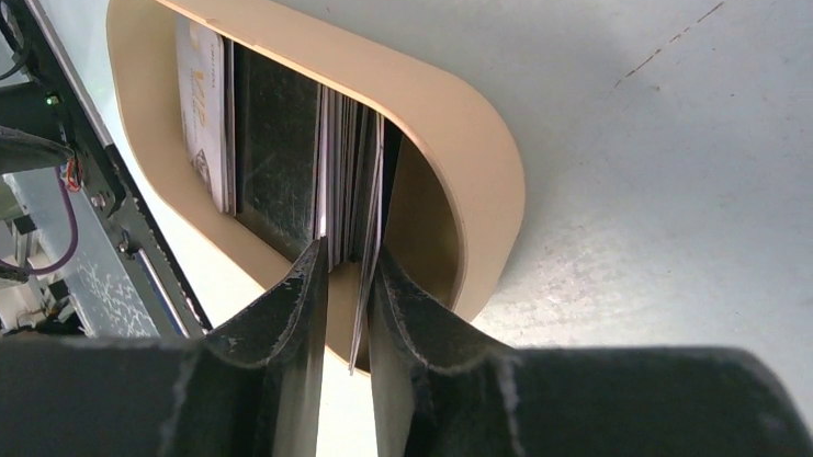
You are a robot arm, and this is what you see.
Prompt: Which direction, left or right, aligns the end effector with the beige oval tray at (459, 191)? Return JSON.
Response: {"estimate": "right"}

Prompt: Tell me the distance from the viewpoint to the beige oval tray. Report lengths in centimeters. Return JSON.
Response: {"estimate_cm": 11.0}

